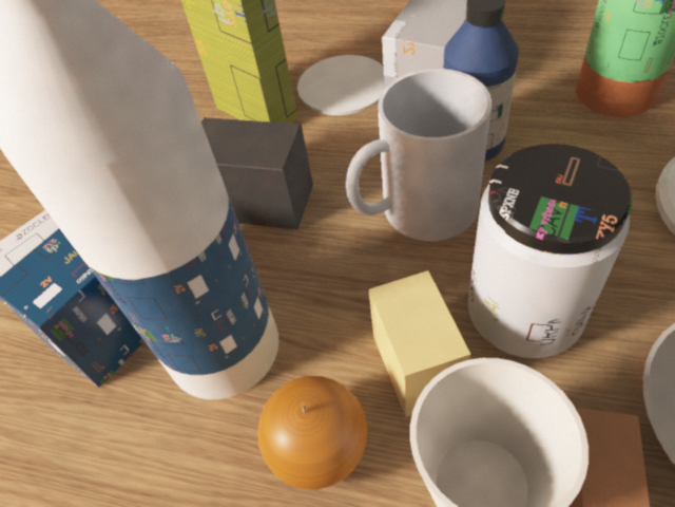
Q: Tell me the distance from the viewpoint to the point at x=417, y=379. [centimetres] Just the number.
A: 36
Q: What's the depth of the coaster near x=342, y=85 in this frame? [centimetres] Just the number.
A: 63
Q: Answer this for the image: the jar near x=545, y=246 closer to the camera than the point at x=311, y=148? (yes/no)
A: Yes
Q: How far is the mug near x=428, y=167 from me, looking through this camera? [centimetres] Just the number.
A: 43
Q: Using depth, how far is the mug near x=428, y=167 from the coaster near x=342, y=85? [centimetres] Just the number.
A: 25
Q: Which sits closer to the camera, the point at x=150, y=104 or the box near x=262, y=169, in this frame?
A: point at x=150, y=104
